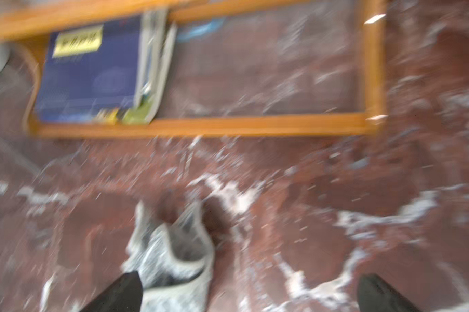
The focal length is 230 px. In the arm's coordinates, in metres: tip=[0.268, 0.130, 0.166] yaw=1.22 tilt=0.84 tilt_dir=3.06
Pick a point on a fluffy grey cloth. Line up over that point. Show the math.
Fluffy grey cloth: pixel (172, 252)
Going straight down, the gripper lands at: (292, 256)
Error right in the picture ≈ -0.102 m
Error up in the picture ≈ 0.003 m
Picture right, in the arm's axes = (cos(yaw), sin(yaw)) = (cos(1.22), sin(1.22)) = (0.344, 0.939)
Picture up, in the arm's axes = (-sin(yaw), cos(yaw)) = (-0.939, 0.344)
Move = error right × picture right + error up × picture up = -0.102 × (0.344, 0.939) + 0.003 × (-0.939, 0.344) = (-0.038, -0.095) m
Target = tip + move = (0.268, 0.130) + (-0.038, -0.095) = (0.230, 0.035) m
Length of the move = √((-0.038)² + (-0.095)²) = 0.102 m
Lined up to begin with (within 0.02 m)? 0.102 ≥ 0.02, so no
